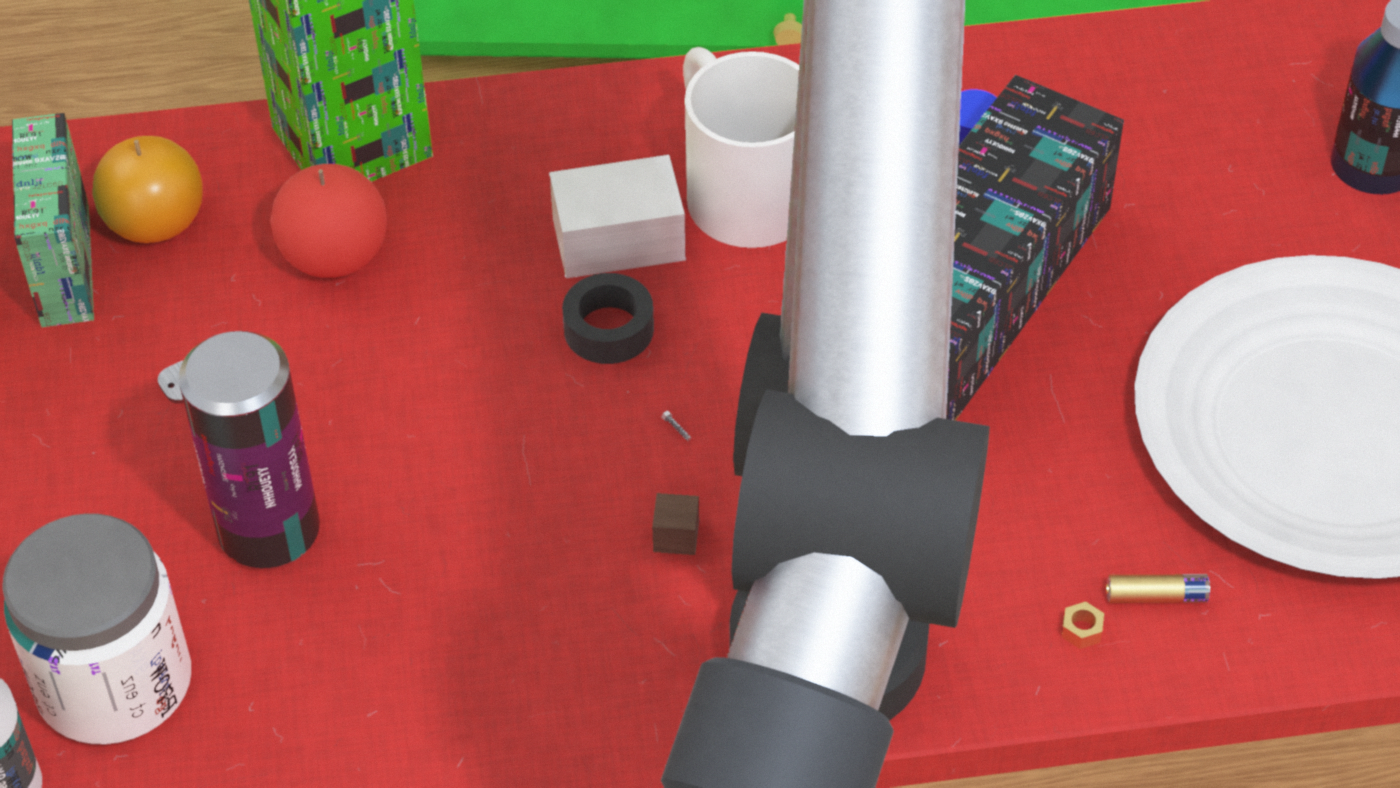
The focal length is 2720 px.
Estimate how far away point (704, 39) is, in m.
2.41
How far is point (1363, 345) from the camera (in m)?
1.48
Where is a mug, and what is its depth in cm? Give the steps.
Location: (734, 172)
Edges: (728, 243), (742, 53)
Apparent size = √((742 − 728)² + (243 − 53)²) = 191 px
Actual size ≈ 10.7 cm
Depth = focal length × actual size / apparent size = 2720 × 10.7 / 191 = 152.4 cm
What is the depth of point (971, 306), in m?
1.41
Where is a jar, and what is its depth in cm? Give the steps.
Location: (96, 628)
Edges: (63, 517), (126, 739)
Apparent size = √((126 − 63)² + (739 − 517)²) = 231 px
Actual size ≈ 11.4 cm
Depth = focal length × actual size / apparent size = 2720 × 11.4 / 231 = 134.2 cm
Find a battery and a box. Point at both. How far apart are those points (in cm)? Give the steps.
Battery: pixel (1157, 588), depth ≈ 136.6 cm
Box: pixel (52, 220), depth ≈ 145.0 cm
Gap across the image ≈ 60.6 cm
Depth gap = 145.0 − 136.6 = 8.4 cm
Total distance = √(gap across the image² + depth gap²) = √(60.6² + 8.4²) = 61.2 cm
